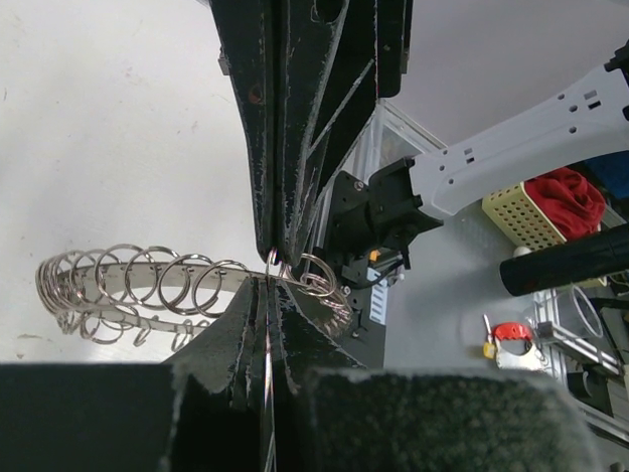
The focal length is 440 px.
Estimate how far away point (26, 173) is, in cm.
40.1
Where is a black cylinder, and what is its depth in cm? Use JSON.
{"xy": [614, 251], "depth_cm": 64.7}
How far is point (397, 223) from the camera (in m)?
0.505
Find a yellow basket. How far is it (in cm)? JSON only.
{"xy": [510, 207], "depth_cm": 78.9}
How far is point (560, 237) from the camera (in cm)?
78.5
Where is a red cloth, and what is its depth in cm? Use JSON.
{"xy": [567, 197], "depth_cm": 85.1}
